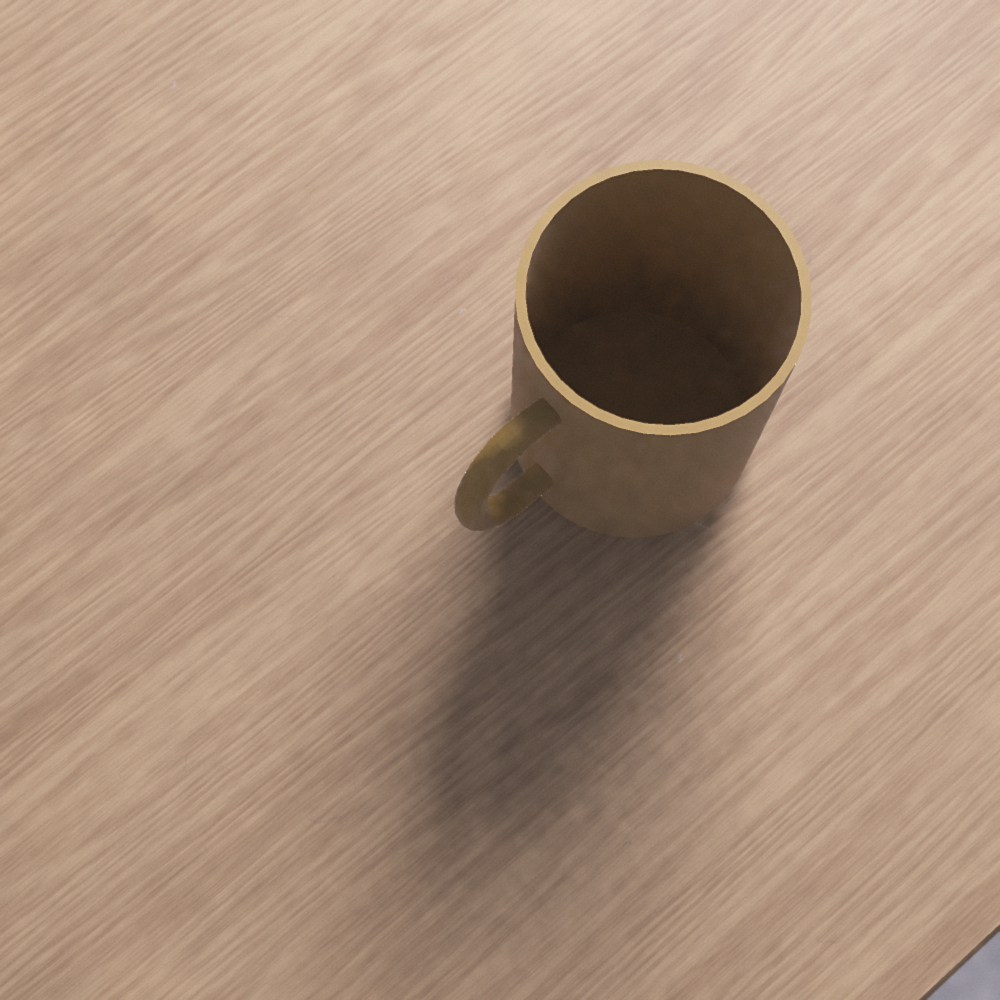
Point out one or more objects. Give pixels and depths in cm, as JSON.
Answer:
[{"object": "mug", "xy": [646, 343], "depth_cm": 60.0}]

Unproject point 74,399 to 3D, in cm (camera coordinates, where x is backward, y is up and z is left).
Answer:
(-59.7, 3.6, 15.1)

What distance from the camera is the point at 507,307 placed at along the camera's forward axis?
608mm

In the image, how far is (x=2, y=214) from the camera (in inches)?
24.29

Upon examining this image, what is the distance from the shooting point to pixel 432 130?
627mm

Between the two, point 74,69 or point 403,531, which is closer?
point 403,531

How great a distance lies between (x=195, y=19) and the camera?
0.640m

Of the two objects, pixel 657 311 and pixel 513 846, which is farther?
pixel 657 311

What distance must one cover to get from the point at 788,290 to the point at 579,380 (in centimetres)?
11.0

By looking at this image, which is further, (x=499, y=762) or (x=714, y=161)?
(x=714, y=161)

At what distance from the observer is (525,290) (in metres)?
0.487

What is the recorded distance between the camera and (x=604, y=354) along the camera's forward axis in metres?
0.599

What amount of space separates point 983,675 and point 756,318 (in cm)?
14.5

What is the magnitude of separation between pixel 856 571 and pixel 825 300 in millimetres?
101

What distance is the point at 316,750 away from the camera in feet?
1.848

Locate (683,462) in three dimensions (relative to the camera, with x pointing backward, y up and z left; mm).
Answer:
(-503, 11, -55)

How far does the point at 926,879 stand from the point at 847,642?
0.082 metres

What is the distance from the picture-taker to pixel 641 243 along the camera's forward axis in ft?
1.800
